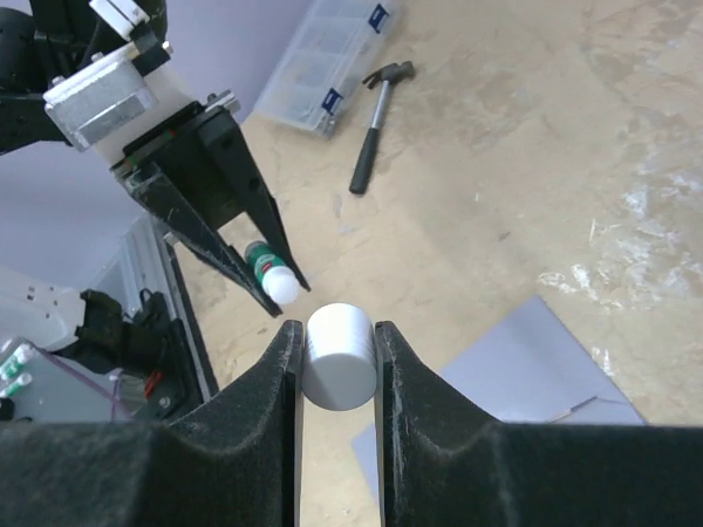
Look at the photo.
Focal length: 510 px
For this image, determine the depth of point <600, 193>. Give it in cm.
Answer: 42.2 cm.
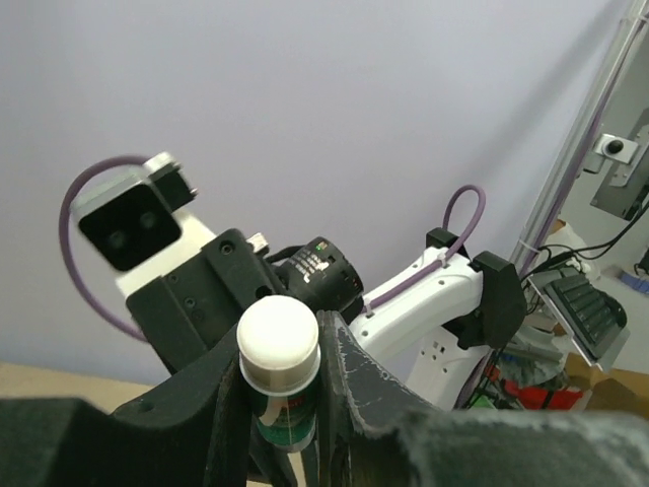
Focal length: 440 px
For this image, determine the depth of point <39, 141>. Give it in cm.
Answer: 63.7 cm.
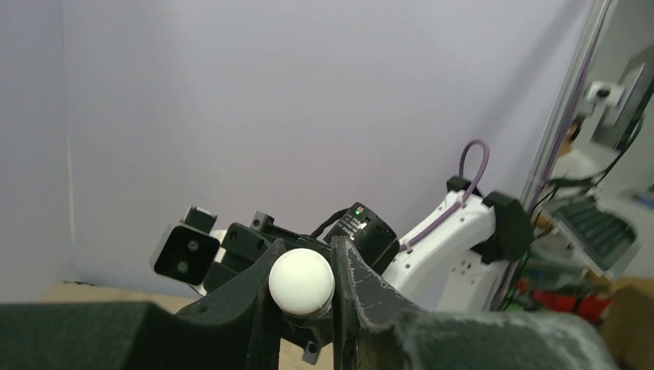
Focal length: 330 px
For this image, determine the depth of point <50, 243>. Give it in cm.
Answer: 70.4 cm.
